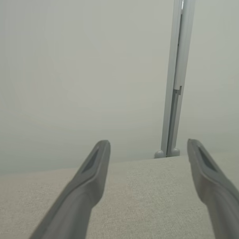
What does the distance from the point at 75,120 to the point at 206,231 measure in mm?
529

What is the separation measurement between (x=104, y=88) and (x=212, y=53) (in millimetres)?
412

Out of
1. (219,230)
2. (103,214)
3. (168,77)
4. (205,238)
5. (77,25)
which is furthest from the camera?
(168,77)

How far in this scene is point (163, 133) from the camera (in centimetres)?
75.1

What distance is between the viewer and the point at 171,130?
758mm

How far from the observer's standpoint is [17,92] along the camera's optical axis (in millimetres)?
619

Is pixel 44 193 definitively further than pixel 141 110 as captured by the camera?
No

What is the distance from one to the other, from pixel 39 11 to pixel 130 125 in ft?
1.39

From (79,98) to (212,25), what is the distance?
52.0cm

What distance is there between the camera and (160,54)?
653mm

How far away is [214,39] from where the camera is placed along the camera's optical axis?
0.66 m

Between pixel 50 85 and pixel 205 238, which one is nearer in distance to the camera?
pixel 205 238

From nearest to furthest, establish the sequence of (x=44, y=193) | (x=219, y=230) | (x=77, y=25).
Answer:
1. (x=219, y=230)
2. (x=44, y=193)
3. (x=77, y=25)

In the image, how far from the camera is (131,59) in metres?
0.64

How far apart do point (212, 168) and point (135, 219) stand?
0.23 metres

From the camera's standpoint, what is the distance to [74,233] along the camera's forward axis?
0.202 feet

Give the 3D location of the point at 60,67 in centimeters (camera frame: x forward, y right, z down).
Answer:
(61.8, -17.0, -15.4)

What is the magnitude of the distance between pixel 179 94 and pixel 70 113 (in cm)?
39.0

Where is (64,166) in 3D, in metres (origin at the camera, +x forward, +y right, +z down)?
(0.716, -0.191, 0.168)

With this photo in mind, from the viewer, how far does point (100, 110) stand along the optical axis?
26.68 inches

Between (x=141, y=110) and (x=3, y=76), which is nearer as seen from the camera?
(x=3, y=76)

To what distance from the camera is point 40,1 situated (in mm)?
558

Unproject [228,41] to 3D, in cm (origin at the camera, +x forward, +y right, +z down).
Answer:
(67.2, 40.0, -29.2)
